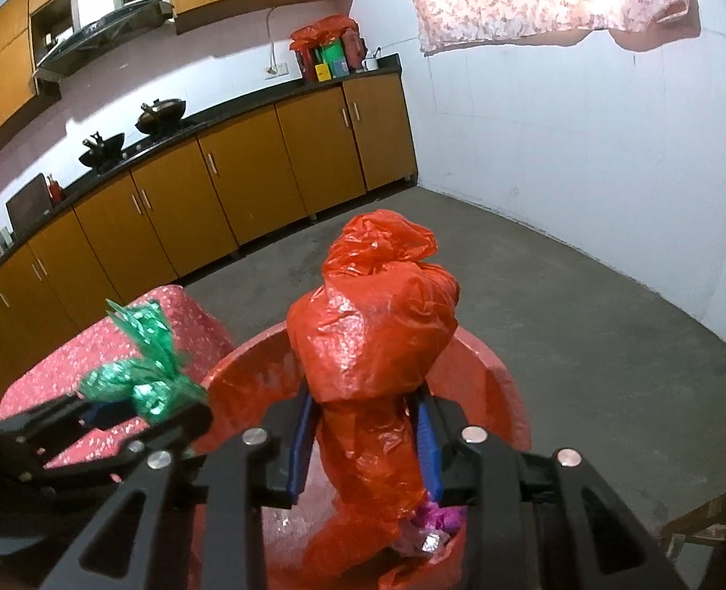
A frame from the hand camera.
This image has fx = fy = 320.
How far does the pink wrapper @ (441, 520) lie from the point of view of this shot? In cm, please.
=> ~19.1 centimeters
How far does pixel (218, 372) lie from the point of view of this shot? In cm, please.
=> ~27.4 centimeters
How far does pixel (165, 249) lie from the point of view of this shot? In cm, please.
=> ~144.2 centimeters
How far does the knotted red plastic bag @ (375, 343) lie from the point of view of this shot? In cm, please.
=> ~8.9 centimeters
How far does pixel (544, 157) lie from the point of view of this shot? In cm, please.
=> ~104.9 centimeters
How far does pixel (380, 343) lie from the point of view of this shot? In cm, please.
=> ~8.9 centimeters
